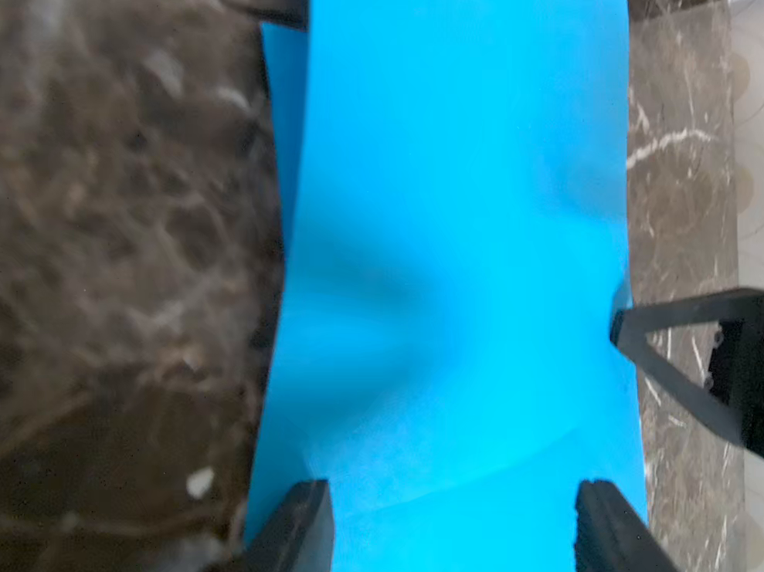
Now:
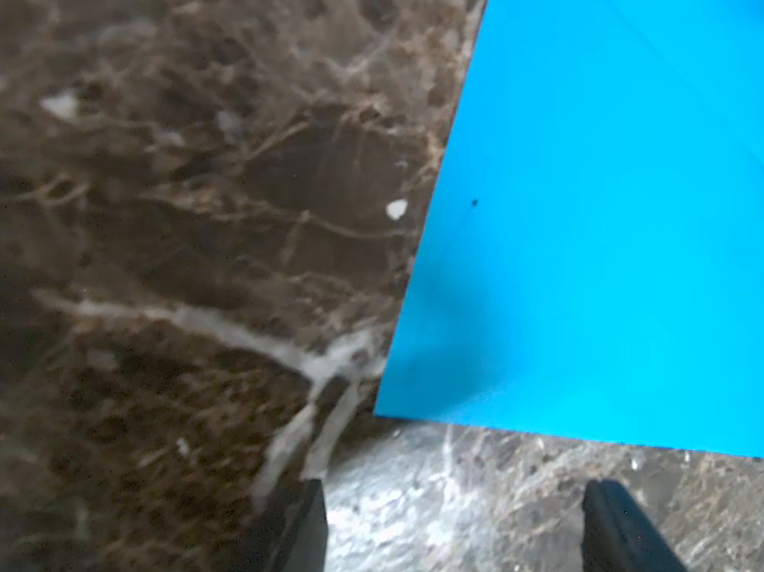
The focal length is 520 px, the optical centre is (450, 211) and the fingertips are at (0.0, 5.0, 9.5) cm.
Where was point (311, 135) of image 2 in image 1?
[93, 410]
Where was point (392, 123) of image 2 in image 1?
[204, 377]
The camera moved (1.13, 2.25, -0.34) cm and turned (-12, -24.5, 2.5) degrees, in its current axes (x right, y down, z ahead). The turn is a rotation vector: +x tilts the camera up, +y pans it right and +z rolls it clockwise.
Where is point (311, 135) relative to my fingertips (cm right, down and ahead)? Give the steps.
In image 1: (93, 410)
Lens distortion: small, but non-square pixels can throw off triangulation
Estimated depth ~ 9.3 cm
Right of the camera = (x - centre x) * depth / focal length = (311 - 450) * 9.3 / 520 = -2.5 cm
Down from the camera = (y - centre y) * depth / focal length = (135 - 211) * 9.3 / 520 = -1.4 cm
From the fingertips = (right, down, depth) - fingertips = (-2.5, -1.4, 9.3) - (0.0, 5.0, 9.5) = (-2.5, -6.4, -0.2) cm
Between the fingers? no
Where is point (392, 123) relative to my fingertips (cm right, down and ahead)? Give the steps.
In image 1: (204, 377)
Lens distortion: small, but non-square pixels can throw off triangulation
Estimated depth ~ 10.0 cm
Right of the camera = (x - centre x) * depth / focal length = (392 - 450) * 10.0 / 520 = -1.1 cm
Down from the camera = (y - centre y) * depth / focal length = (123 - 211) * 10.0 / 520 = -1.7 cm
From the fingertips = (right, down, depth) - fingertips = (-1.1, -1.7, 10.0) - (0.0, 5.0, 9.5) = (-1.1, -6.7, 0.5) cm
Between the fingers? no
